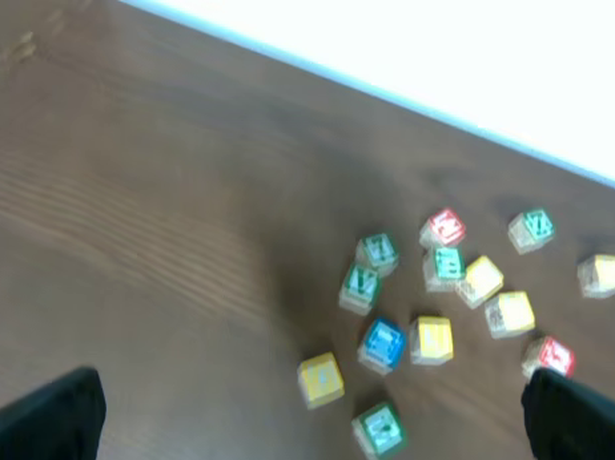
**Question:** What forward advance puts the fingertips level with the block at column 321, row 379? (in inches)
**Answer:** 8.0 inches

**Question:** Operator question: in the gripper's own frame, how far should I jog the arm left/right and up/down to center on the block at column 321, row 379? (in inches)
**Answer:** 0.4 inches to the right and 7.6 inches down

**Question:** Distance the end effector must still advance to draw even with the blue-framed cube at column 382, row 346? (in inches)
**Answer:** 9.0 inches

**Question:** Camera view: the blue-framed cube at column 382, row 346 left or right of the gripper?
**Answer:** right

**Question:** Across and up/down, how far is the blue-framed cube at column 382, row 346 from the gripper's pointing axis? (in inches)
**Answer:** 2.5 inches to the right and 7.0 inches down

